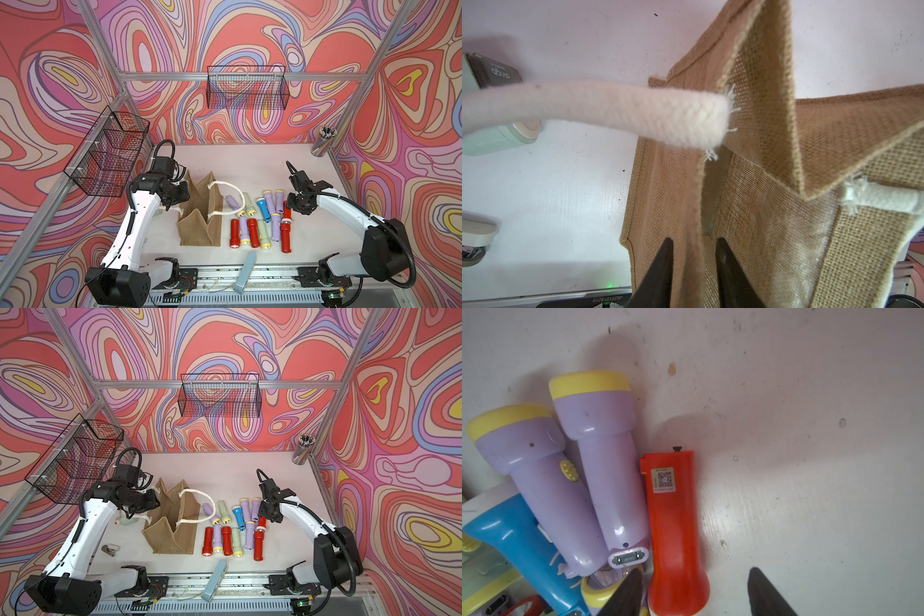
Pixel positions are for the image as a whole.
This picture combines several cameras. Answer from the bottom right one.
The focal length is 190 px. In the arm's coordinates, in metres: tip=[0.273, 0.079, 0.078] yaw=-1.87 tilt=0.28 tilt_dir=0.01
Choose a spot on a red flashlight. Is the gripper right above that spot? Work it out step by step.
Red flashlight: at (672, 525)
Going straight down, the gripper lands at: (704, 519)
Gap right in the image ≈ -0.020 m
Gap up in the image ≈ 0.011 m, ignoring height (the point only appears below the landing spot because of the viewpoint)
Image right, in the arm's axes = (cos(yaw), sin(yaw)) = (cos(-1.87), sin(-1.87)) = (-0.295, -0.956)
Image up, in the arm's axes = (-sin(yaw), cos(yaw)) = (0.956, -0.295)
Move = gap right × image right + gap up × image up = -0.020 × (-0.295, -0.956) + 0.011 × (0.956, -0.295) = (0.016, 0.016) m
New position = tip + move = (0.273, 0.079) + (0.016, 0.016) = (0.289, 0.095) m
Distance to move = √(0.016² + 0.016²) = 0.023 m
Lined up (within 0.02 m)? 0.023 ≥ 0.02, so no
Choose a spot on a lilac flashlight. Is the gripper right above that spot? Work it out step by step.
Lilac flashlight: at (608, 477)
Going straight down, the gripper lands at: (704, 519)
Gap right in the image ≈ -0.060 m
Gap up in the image ≈ 0.040 m
Image right, in the arm's axes = (cos(yaw), sin(yaw)) = (cos(-1.87), sin(-1.87)) = (-0.295, -0.956)
Image up, in the arm's axes = (-sin(yaw), cos(yaw)) = (0.956, -0.295)
Move = gap right × image right + gap up × image up = -0.060 × (-0.295, -0.956) + 0.040 × (0.956, -0.295) = (0.056, 0.046) m
New position = tip + move = (0.273, 0.079) + (0.056, 0.046) = (0.329, 0.125) m
Distance to move = √(0.056² + 0.046²) = 0.072 m
Lined up (within 0.02 m)? 0.072 ≥ 0.02, so no
